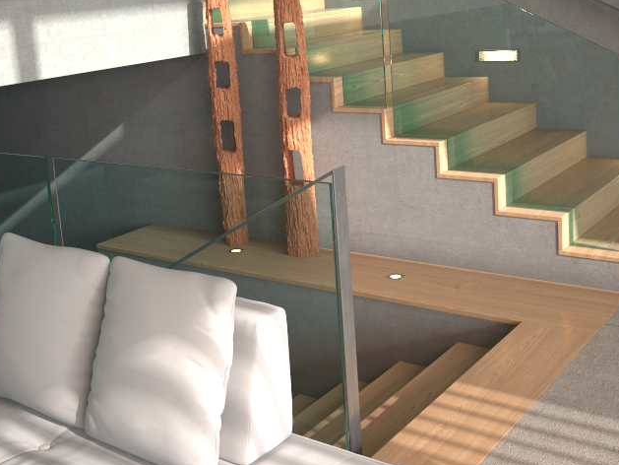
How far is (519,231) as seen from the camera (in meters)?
4.60

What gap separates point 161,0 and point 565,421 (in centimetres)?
327

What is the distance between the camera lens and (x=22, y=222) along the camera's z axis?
143 inches

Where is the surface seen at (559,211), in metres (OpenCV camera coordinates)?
(1.26, -0.11, 4.54)

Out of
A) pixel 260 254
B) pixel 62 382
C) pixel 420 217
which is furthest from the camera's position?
pixel 420 217

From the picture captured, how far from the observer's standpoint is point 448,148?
479 cm

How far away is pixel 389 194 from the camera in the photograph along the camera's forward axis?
4983 millimetres

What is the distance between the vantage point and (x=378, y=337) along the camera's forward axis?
4.60m

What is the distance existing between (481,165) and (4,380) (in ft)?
9.49

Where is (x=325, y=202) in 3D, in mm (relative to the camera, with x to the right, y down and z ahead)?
(48, -94, 2707)

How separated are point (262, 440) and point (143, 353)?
39 cm

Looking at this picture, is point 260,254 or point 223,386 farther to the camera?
point 260,254

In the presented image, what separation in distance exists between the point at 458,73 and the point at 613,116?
2.67 feet

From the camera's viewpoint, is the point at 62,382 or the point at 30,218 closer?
the point at 62,382

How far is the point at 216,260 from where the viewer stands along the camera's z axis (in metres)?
3.04

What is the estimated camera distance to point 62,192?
3436 mm

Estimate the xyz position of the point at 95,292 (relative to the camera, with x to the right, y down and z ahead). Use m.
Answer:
(-0.61, 0.17, 2.47)

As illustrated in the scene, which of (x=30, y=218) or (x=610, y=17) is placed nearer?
(x=30, y=218)

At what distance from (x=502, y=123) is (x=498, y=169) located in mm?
249

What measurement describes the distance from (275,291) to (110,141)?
3633mm

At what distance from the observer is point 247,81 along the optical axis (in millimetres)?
5339

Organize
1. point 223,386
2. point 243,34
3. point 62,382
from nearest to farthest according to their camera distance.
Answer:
point 223,386 → point 62,382 → point 243,34

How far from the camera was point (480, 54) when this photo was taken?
4533 millimetres
